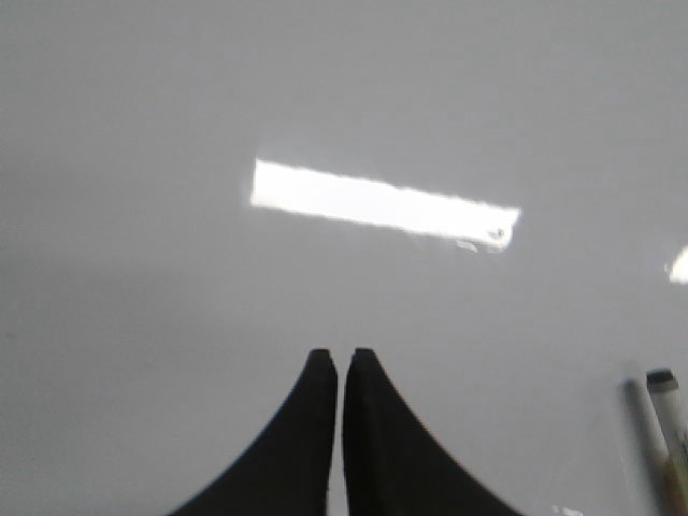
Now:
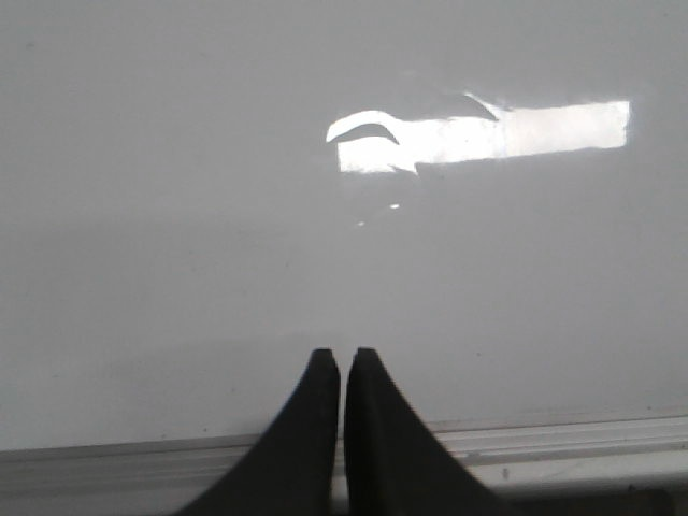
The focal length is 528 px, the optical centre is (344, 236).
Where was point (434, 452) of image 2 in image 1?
on the gripper
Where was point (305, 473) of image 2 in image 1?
on the gripper
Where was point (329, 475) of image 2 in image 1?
on the gripper
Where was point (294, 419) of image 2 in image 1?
on the gripper
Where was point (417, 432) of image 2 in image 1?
on the gripper
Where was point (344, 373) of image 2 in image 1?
on the gripper
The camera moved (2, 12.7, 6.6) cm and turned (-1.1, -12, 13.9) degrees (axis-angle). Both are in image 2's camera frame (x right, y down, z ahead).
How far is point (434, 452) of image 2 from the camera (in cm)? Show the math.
Match in image 1: it moves with the camera, so can't triangulate
Depth by eye ≈ 7.6 cm
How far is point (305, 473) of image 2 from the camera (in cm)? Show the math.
Match in image 1: it moves with the camera, so can't triangulate
Depth by eye ≈ 6.9 cm
